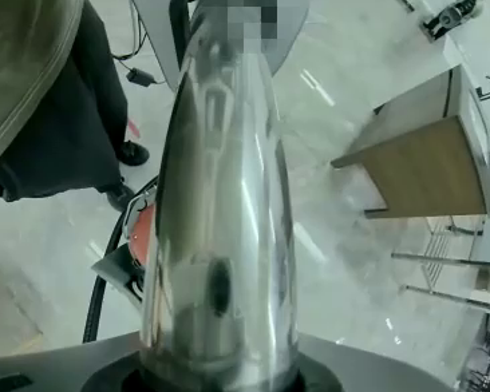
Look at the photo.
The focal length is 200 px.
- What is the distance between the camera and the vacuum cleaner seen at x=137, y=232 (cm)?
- About 44.8 cm
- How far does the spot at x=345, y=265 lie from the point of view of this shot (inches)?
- About 46.5 in
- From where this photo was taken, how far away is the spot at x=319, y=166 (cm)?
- About 118.8 cm
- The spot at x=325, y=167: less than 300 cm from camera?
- Yes
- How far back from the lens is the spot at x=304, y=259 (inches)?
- About 42.6 in
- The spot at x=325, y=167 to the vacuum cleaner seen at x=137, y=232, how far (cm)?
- About 109.7 cm
